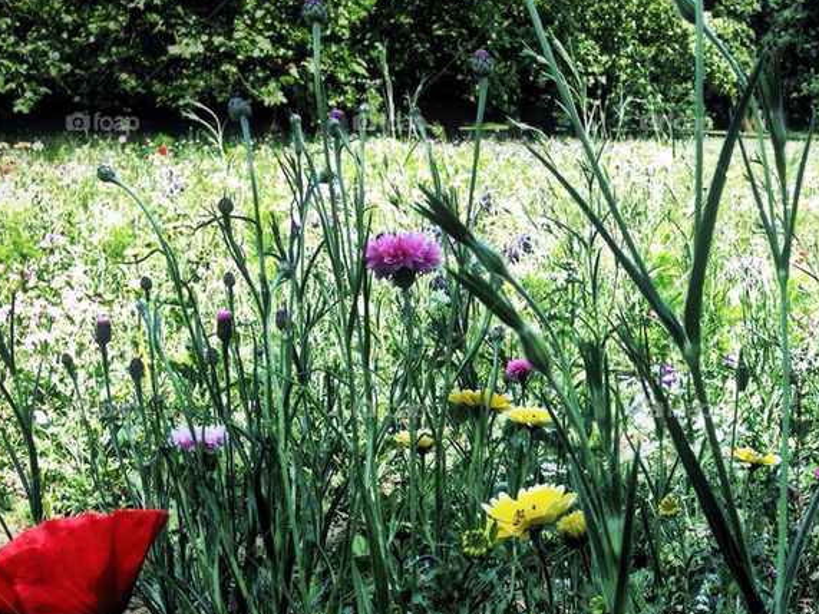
1. how big is the yellow daisy flower located at 528,509 lengthwise
(Unit: cm)
3.5 cm
2. The yellow daisy flower located at 528,509 is how far from the camera? (Unit: cm)
76.0 cm
